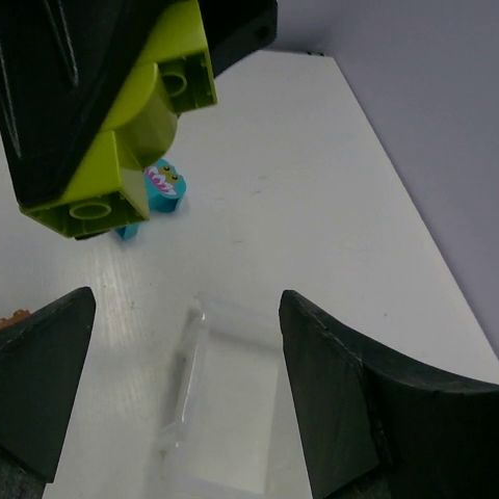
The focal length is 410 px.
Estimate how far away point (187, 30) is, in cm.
12.2
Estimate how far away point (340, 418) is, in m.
0.082
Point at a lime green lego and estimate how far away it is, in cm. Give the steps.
Position in the image: (168, 83)
Opposite edges: (68, 236), (206, 46)
Size in pixels = √((206 - 68)² + (236 - 46)²) = 235 px
Actual size ≈ 7.7 cm
Depth = focal length × actual size / size in pixels = 410 × 7.7 / 235 = 13.4 cm
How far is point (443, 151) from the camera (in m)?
0.573
